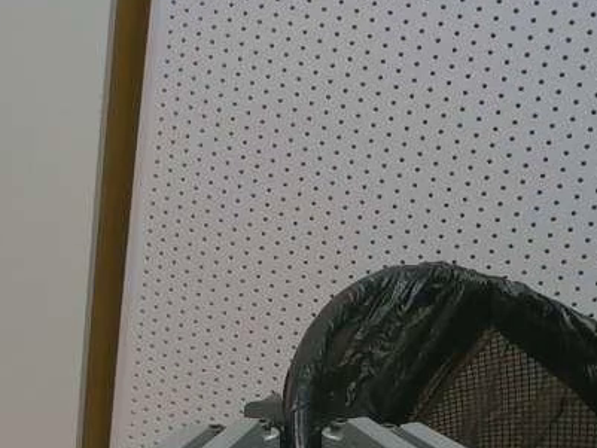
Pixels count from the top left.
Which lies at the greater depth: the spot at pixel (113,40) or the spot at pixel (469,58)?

The spot at pixel (113,40)

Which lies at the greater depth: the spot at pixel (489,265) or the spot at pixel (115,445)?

The spot at pixel (115,445)

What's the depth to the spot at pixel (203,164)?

673 mm

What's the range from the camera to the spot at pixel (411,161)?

623 mm

